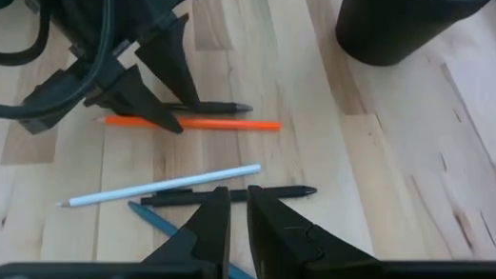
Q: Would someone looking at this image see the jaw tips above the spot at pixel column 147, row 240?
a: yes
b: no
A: a
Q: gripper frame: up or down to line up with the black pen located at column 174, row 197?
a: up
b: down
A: b
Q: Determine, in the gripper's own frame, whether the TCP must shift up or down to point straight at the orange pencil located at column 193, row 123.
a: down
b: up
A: a
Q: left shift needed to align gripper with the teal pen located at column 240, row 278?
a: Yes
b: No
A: b
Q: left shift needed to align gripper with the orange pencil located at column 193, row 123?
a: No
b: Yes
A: b
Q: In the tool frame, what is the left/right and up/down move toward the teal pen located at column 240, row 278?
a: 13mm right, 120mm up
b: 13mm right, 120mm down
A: b
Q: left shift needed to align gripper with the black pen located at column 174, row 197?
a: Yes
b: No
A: a
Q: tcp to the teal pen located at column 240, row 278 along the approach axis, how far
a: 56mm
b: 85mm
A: b
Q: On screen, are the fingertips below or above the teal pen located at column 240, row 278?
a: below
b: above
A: b
